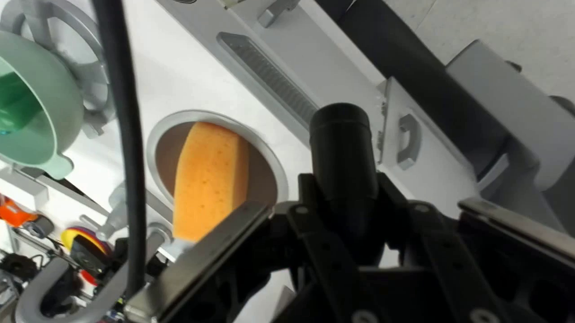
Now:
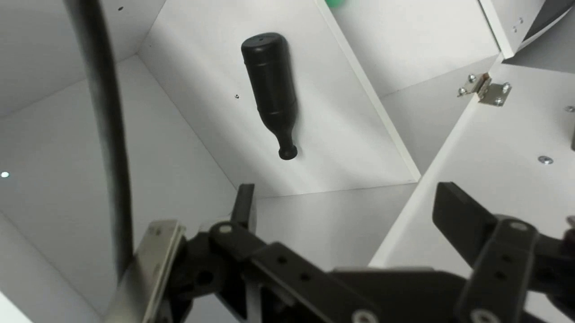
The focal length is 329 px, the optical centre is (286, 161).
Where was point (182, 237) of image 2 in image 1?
on the gripper
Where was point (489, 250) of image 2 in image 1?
on the gripper
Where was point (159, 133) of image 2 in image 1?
out of view
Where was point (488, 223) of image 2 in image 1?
on the gripper
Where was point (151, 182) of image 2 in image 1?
out of view
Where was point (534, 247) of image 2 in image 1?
on the gripper
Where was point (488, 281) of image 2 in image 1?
on the gripper
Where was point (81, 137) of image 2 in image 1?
out of view
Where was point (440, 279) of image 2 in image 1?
on the gripper
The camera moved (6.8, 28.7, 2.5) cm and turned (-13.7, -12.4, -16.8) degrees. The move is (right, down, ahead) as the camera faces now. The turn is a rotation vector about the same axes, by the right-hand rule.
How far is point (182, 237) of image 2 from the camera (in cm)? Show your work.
In image 1: it moves with the camera, so can't triangulate
Estimated depth ≈ 11.0 cm
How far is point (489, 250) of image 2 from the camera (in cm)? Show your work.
In image 1: it moves with the camera, so can't triangulate
Estimated depth ≈ 9.5 cm
